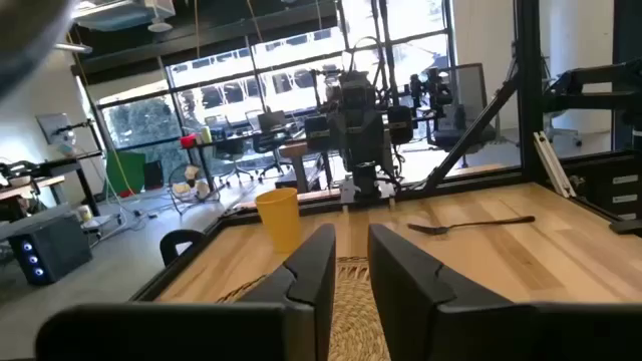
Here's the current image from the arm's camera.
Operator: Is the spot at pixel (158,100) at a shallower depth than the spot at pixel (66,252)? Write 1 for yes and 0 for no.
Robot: 0
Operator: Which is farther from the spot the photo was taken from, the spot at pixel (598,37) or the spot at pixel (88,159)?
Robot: the spot at pixel (88,159)
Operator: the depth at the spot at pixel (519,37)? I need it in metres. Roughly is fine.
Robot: 0.6 m
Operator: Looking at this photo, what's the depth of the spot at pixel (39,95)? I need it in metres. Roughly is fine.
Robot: 4.1 m
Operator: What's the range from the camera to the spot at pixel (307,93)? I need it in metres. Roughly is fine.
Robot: 4.4 m
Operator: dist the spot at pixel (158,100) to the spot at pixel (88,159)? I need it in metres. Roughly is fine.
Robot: 1.2 m
